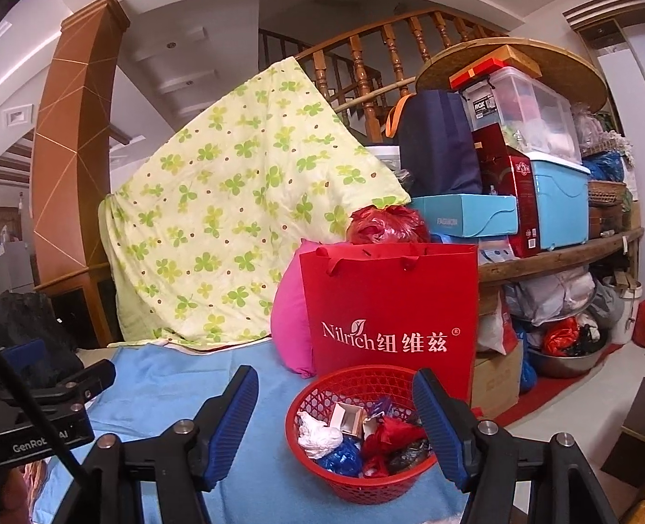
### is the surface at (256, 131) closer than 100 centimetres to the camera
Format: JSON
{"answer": false}

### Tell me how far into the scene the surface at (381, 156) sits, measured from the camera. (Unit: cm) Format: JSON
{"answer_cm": 140.9}

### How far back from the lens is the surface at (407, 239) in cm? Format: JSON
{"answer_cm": 65.5}

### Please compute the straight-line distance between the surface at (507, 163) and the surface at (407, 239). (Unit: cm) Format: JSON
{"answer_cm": 41.8}

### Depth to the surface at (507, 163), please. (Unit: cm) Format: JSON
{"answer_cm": 67.3}

